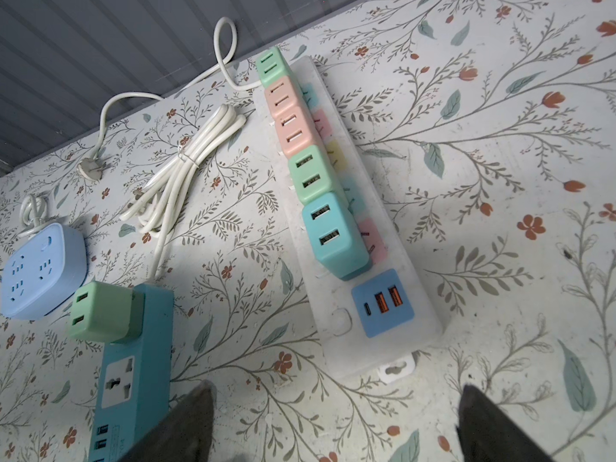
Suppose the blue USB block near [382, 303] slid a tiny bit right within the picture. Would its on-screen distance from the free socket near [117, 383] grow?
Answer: Yes.
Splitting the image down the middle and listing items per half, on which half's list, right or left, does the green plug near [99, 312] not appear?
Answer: Right.
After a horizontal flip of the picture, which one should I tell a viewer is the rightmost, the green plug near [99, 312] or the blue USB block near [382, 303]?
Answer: The green plug.
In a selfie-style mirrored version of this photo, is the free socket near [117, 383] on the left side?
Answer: No.
